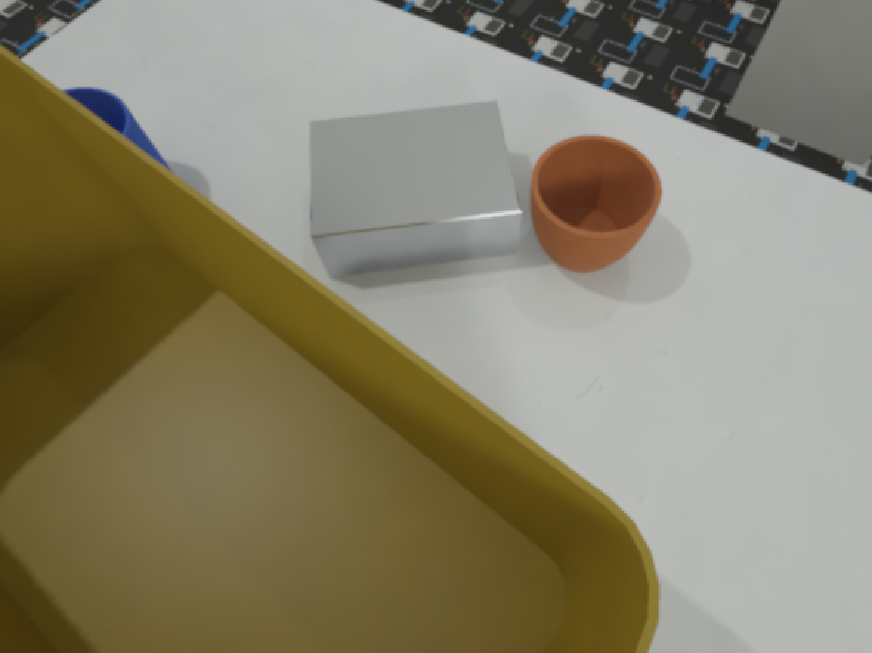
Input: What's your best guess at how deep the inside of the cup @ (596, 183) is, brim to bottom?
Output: 4.8 centimeters
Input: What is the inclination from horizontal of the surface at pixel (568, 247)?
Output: 85°
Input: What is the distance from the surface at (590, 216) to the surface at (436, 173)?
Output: 9.7 centimeters
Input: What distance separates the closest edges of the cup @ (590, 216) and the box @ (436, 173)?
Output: 0.6 centimeters
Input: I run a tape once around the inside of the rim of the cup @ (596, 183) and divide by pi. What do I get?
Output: 6.1 centimeters
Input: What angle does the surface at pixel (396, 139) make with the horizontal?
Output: 0°
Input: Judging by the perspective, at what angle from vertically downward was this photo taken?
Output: 25°
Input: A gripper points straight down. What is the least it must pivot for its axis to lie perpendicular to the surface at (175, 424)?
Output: 0°
